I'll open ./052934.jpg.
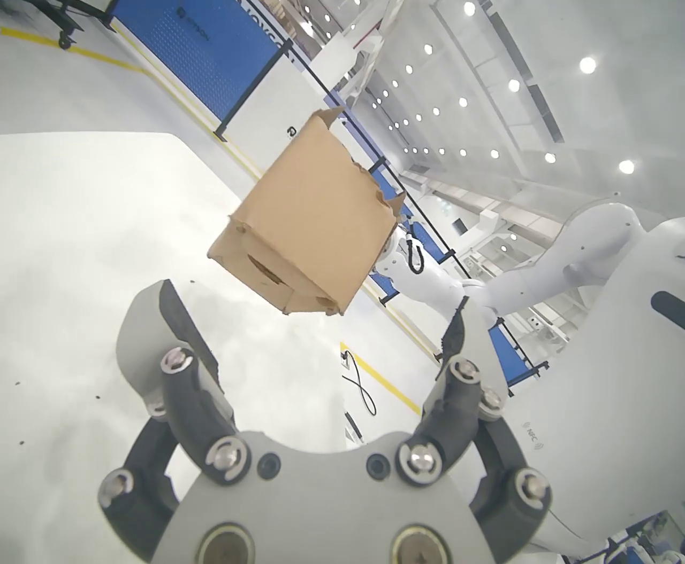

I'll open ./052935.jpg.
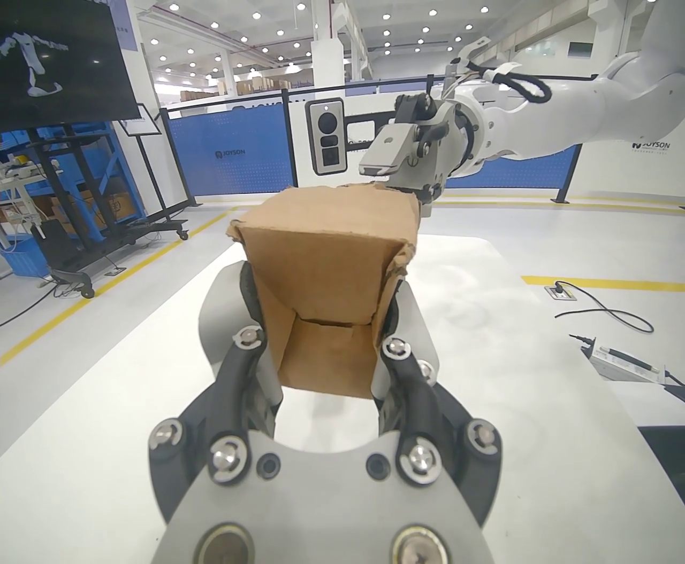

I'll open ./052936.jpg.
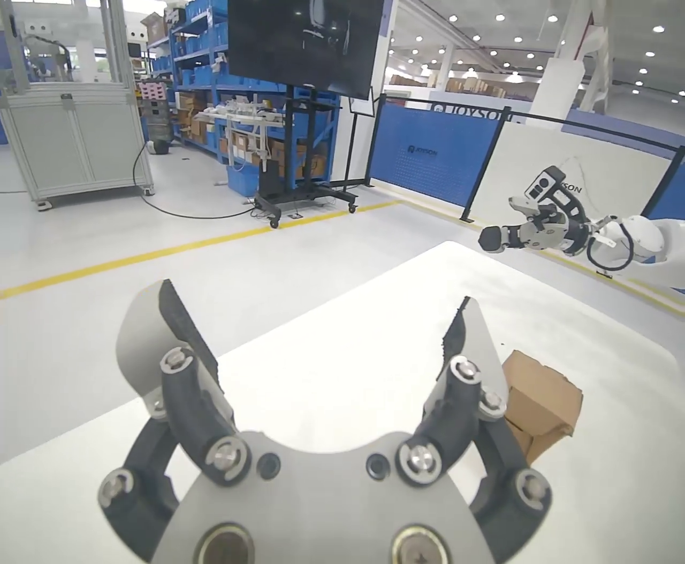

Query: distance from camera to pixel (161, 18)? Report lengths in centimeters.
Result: 393.1 centimeters
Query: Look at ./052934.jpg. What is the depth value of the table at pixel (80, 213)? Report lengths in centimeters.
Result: 27.3 centimeters
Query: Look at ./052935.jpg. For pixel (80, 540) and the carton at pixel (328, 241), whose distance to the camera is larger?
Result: pixel (80, 540)
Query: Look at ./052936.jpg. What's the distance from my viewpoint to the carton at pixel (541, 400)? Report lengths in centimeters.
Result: 24.4 centimeters
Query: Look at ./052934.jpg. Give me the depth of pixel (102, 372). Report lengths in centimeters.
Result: 20.7 centimeters
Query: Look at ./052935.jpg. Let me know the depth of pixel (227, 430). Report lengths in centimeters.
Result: 6.3 centimeters
